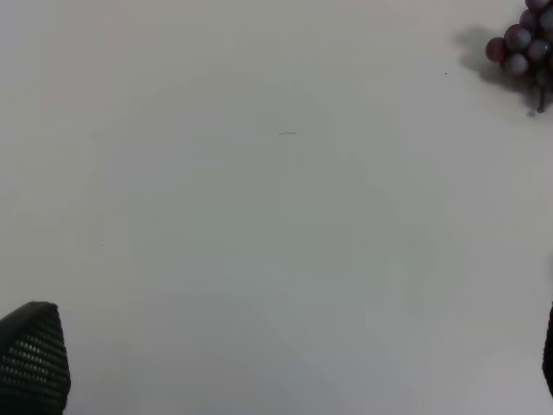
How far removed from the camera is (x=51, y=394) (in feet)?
0.377

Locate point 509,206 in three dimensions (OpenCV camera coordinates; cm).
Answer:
(16.4, -0.1, 41.1)

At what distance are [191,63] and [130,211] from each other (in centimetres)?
14.5

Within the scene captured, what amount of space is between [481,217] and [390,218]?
0.208 ft

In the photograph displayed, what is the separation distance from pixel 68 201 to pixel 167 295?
10.3 centimetres

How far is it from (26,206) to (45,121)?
75mm

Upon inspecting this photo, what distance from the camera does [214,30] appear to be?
504 mm

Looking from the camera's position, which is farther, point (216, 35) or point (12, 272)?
point (216, 35)

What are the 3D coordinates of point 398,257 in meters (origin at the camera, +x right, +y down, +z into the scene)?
(0.081, 0.034, 0.389)

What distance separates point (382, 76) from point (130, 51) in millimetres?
209

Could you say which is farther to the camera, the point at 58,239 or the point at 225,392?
the point at 58,239

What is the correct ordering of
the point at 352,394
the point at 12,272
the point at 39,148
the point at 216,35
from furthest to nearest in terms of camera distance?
the point at 216,35 > the point at 39,148 > the point at 12,272 > the point at 352,394

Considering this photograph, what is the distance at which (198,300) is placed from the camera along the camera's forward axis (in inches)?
14.72

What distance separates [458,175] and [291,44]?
0.180 m

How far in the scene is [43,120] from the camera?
1.477ft

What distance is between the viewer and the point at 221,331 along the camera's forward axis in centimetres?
36.3

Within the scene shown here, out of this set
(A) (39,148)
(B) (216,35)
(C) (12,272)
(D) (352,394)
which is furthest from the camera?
(B) (216,35)

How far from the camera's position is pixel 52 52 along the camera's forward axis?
1.601 ft

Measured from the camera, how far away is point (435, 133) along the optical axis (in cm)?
44.5

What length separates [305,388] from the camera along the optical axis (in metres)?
0.345

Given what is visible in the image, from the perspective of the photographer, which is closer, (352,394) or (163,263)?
(352,394)

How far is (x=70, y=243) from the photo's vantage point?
1.298ft

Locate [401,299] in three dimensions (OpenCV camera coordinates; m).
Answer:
(0.080, 0.059, 0.374)
